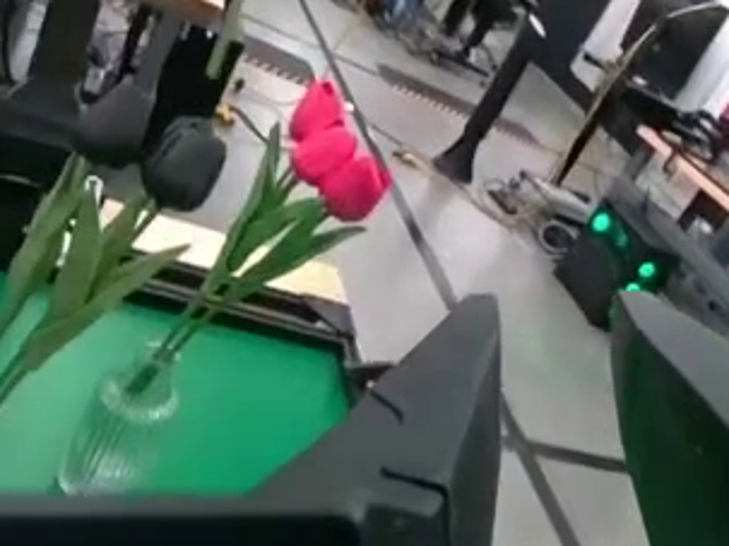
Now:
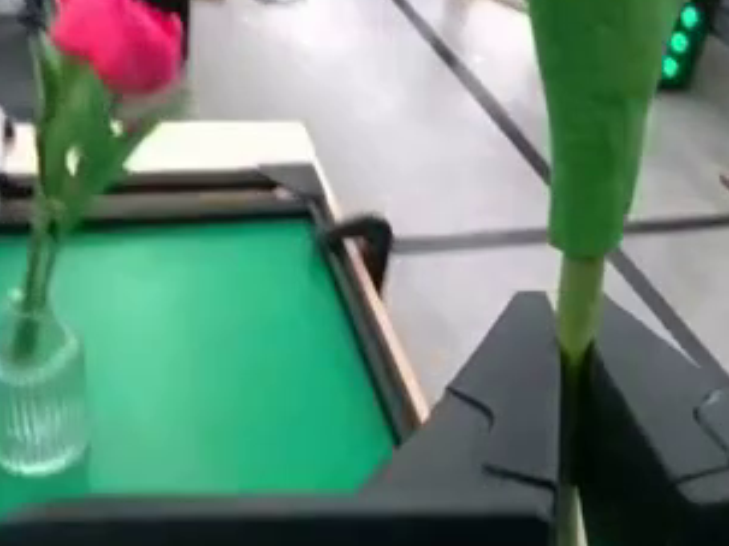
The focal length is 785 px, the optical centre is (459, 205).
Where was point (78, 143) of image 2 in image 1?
[275, 240]
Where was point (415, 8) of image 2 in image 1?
[399, 188]
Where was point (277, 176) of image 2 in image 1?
[319, 309]
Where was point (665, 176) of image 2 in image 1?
[594, 411]
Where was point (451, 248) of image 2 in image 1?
hidden
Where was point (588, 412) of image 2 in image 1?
on the gripper
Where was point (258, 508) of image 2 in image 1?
on the gripper
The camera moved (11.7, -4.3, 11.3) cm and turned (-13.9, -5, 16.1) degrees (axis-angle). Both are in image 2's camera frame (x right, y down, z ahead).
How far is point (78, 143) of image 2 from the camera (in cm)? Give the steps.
Match in image 1: (275, 240)
Lens distortion: small
Without the rotation = (275, 240) rotated by (13.9, 5, -16.1) degrees = (334, 91)
Parallax in x = 334 - 78 = 256 px
Pixels from centre = 334 - 459 = -125 px
Depth = (focal length * move right - pixels from centre * move ahead) / parallax = (785 * 11.7 - (-125) * 11.3) / 256 = (9184.5 - (-1412.5)) / 256 = 10597 / 256 = 41.4 cm
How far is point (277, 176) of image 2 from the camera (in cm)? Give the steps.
Match in image 1: (319, 309)
Lens distortion: small
Without the rotation = (319, 309) rotated by (13.9, 5, -16.1) degrees = (396, 145)
Parallax in x = 396 - 277 = 119 px
Pixels from centre = 396 - 459 = -63 px
Depth = (focal length * move right - pixels from centre * move ahead) / parallax = (785 * 11.7 - (-63) * 11.3) / 119 = (9184.5 - (-711.9)) / 119 = 9896.4 / 119 = 83.2 cm
